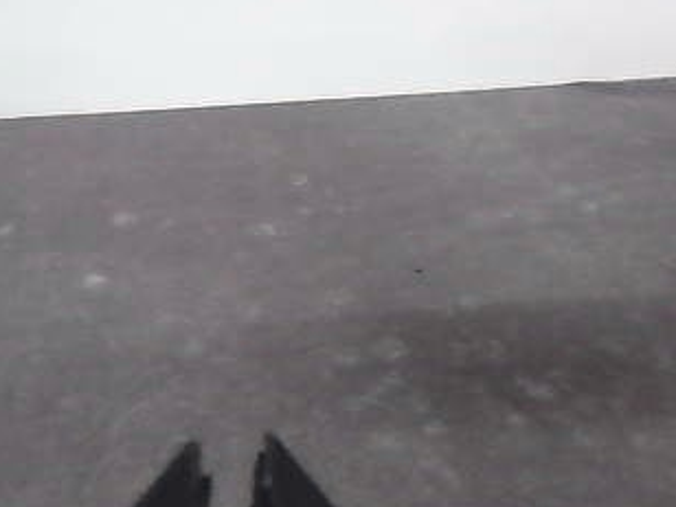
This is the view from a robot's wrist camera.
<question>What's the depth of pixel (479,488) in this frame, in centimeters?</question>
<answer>Around 35.6 centimetres.</answer>
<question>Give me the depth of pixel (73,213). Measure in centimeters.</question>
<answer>Around 55.6 centimetres.</answer>
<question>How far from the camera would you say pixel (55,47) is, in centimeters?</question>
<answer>Around 69.3 centimetres.</answer>
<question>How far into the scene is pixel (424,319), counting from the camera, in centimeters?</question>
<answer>Around 46.1 centimetres.</answer>
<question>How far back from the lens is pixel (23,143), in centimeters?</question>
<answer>Around 65.8 centimetres.</answer>
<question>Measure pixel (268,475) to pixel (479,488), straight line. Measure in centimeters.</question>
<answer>Around 25.1 centimetres.</answer>
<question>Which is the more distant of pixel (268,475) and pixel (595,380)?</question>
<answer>Pixel (595,380).</answer>
